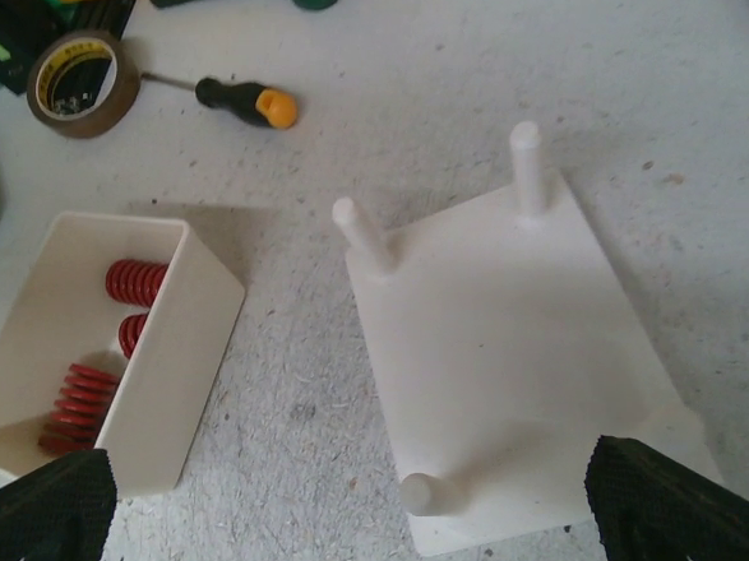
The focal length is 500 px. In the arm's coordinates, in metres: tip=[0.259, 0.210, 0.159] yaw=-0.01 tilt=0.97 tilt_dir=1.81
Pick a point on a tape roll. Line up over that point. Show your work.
Tape roll: pixel (69, 117)
Going straight down, the gripper lands at: (425, 496)
Gap right in the image ~ -0.294 m
Gap up in the image ~ 0.313 m
Image right, in the arm's axes = (cos(yaw), sin(yaw)) = (cos(-0.01), sin(-0.01)) = (1.000, -0.010)
Image up, in the arm's axes = (-sin(yaw), cos(yaw)) = (0.010, 1.000)
Move = gap right * image right + gap up * image up = -0.294 * (1.000, -0.010) + 0.313 * (0.010, 1.000) = (-0.291, 0.316) m
New position = tip + move = (0.259, 0.210) + (-0.291, 0.316) = (-0.032, 0.526) m
Distance to move = sqrt((-0.291)**2 + 0.316**2) = 0.430 m
Already lined up (within 0.02 m)? 0.430 >= 0.02, so no
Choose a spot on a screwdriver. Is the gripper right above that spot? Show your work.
Screwdriver: pixel (259, 105)
Going straight down, the gripper lands at: (425, 496)
Gap right in the image ~ -0.102 m
Gap up in the image ~ 0.251 m
Image right, in the arm's axes = (cos(yaw), sin(yaw)) = (cos(-0.01), sin(-0.01)) = (1.000, -0.010)
Image up, in the arm's axes = (-sin(yaw), cos(yaw)) = (0.010, 1.000)
Move = gap right * image right + gap up * image up = -0.102 * (1.000, -0.010) + 0.251 * (0.010, 1.000) = (-0.099, 0.252) m
New position = tip + move = (0.259, 0.210) + (-0.099, 0.252) = (0.160, 0.462) m
Distance to move = sqrt((-0.099)**2 + 0.252**2) = 0.271 m
Lined up (within 0.02 m)? 0.271 >= 0.02, so no
